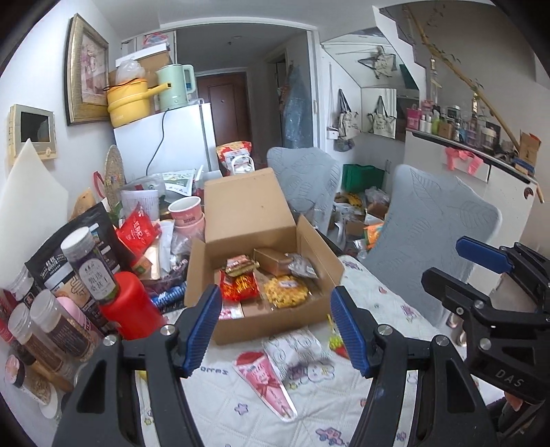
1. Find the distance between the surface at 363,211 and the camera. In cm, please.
~188.8 cm
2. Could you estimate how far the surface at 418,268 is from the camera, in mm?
~593 mm
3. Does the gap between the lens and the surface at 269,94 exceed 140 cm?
yes
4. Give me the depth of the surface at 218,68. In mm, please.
~2716 mm
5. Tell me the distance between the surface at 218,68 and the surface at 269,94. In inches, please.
~45.0 in
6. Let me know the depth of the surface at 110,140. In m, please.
~0.790 m
